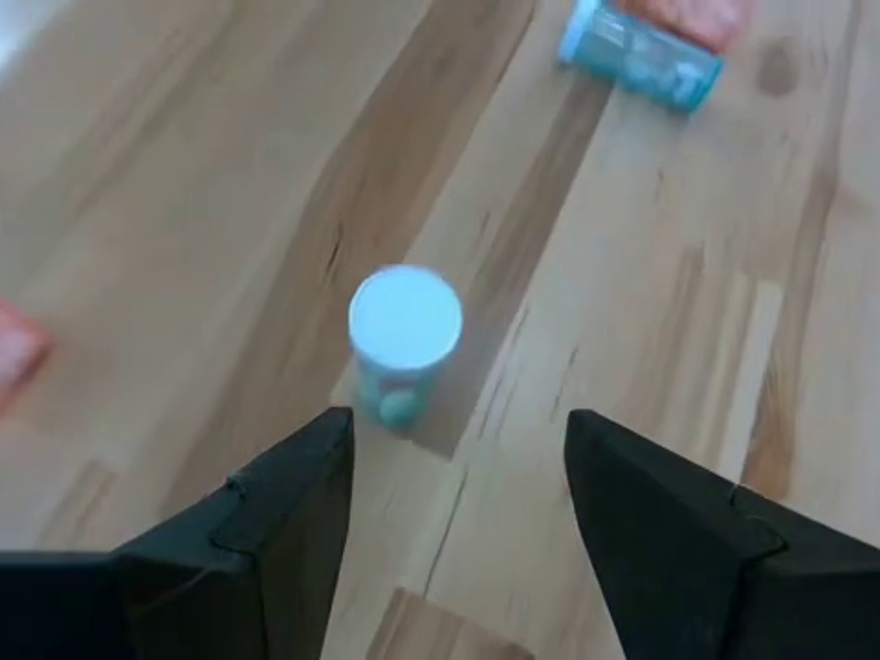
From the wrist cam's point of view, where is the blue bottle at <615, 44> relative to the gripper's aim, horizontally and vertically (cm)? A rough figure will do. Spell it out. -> Right: seven centimetres, up: eight centimetres
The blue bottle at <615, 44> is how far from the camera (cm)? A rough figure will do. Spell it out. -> Twenty-four centimetres
